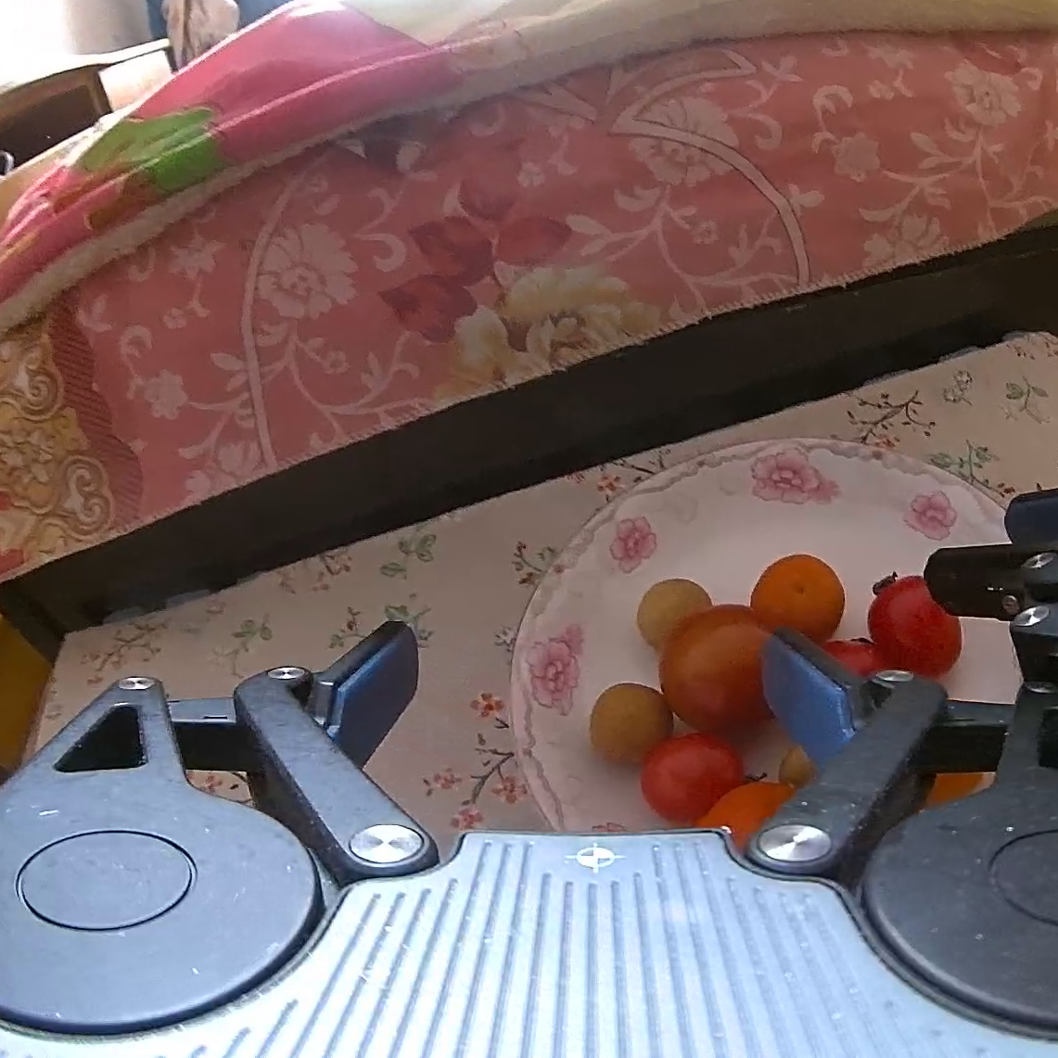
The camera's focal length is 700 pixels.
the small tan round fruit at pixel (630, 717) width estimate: 1 in
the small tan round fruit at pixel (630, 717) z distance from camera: 8 in
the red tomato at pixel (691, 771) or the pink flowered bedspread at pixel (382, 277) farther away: the pink flowered bedspread
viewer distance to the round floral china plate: 10 in
